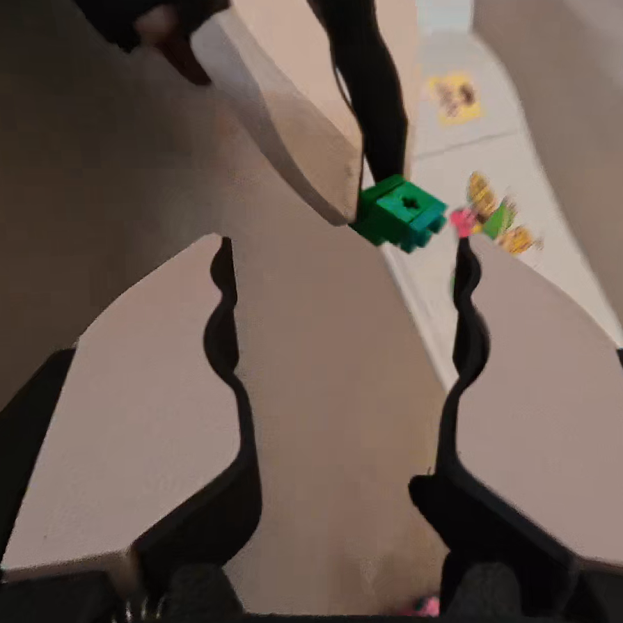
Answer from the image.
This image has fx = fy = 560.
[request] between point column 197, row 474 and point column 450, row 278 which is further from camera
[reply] Point column 450, row 278 is the farther one.
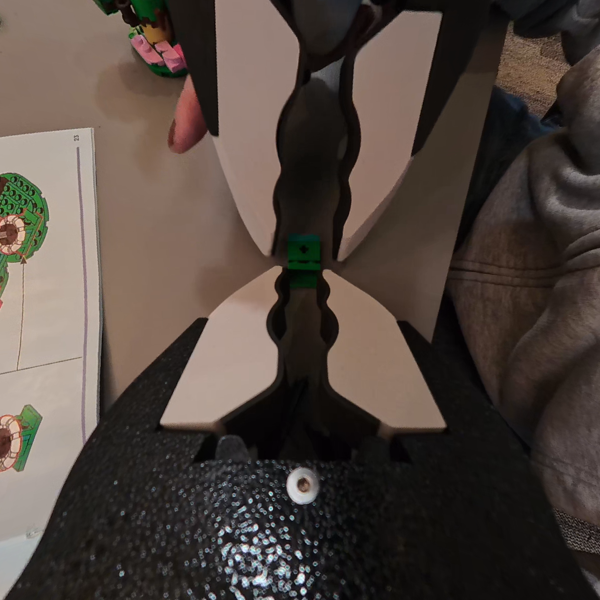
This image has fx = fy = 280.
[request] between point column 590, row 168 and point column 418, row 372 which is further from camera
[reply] Point column 590, row 168 is the farther one.
